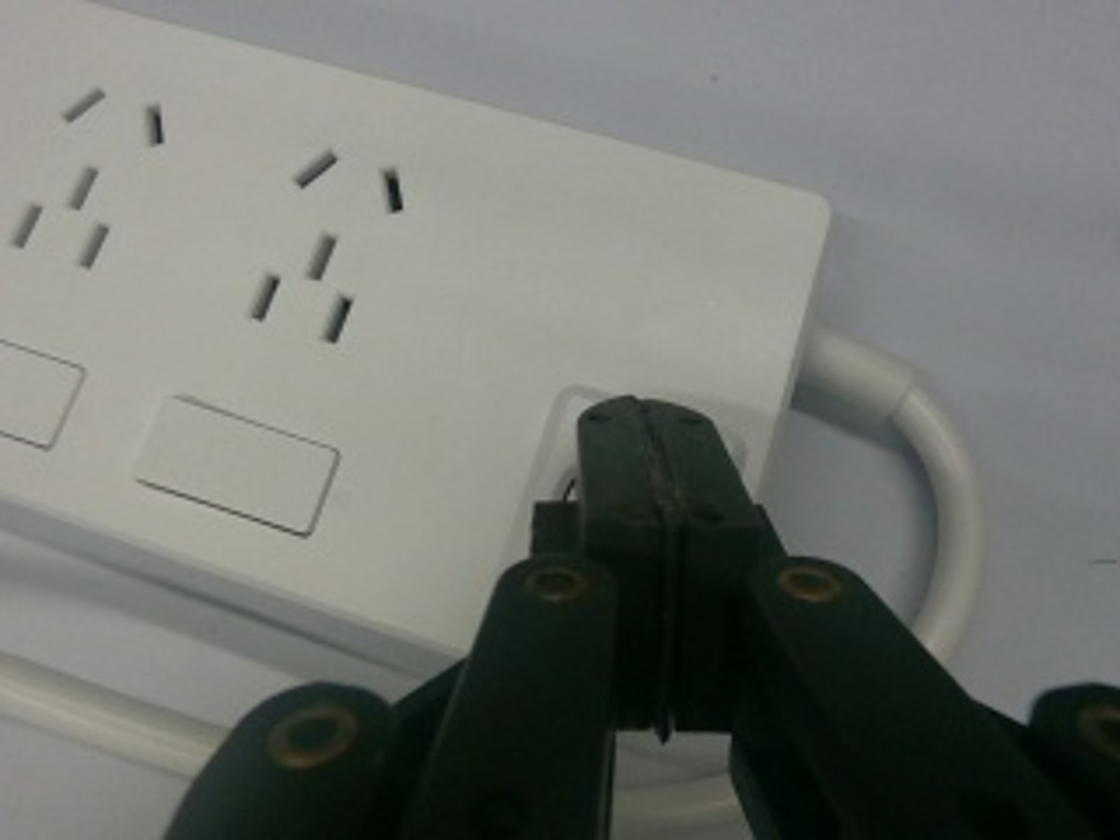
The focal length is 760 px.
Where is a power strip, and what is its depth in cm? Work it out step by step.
Pixel: (246, 288)
Edge pixels: (206, 597), (343, 72)
Apparent size = sqrt((343 - 206)^2 + (597 - 72)^2) = 543 px
Real size: about 9.4 cm
Distance = focal length * real size / apparent size = 760 * 9.4 / 543 = 13.2 cm
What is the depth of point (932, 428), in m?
0.12
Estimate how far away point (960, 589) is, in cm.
12.1
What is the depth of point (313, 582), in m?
0.11
